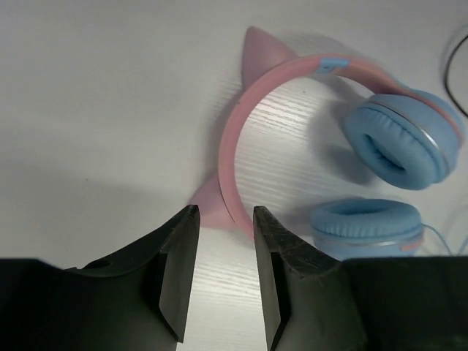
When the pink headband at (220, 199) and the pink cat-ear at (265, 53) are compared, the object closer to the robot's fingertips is the pink headband.
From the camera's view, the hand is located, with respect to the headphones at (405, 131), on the left.
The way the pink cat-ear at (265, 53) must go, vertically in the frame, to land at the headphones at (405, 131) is down.
